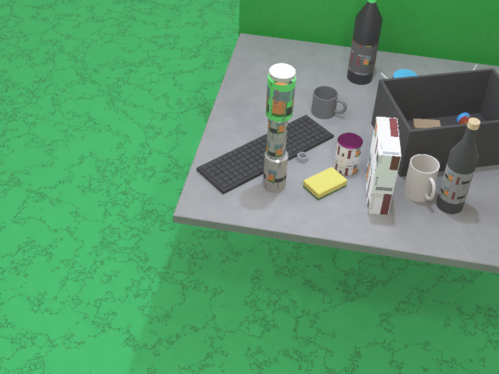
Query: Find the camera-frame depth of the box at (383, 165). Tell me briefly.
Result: The depth is 200cm.
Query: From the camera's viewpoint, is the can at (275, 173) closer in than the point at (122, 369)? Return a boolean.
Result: true
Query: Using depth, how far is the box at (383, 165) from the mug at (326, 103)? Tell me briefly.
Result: They're about 46cm apart.
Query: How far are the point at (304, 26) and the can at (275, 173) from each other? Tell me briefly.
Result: The distance is about 86cm.
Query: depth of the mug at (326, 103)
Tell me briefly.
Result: I'd estimate 239cm.
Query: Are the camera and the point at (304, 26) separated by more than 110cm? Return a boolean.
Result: true
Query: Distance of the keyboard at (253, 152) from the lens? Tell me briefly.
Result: Approximately 228cm.
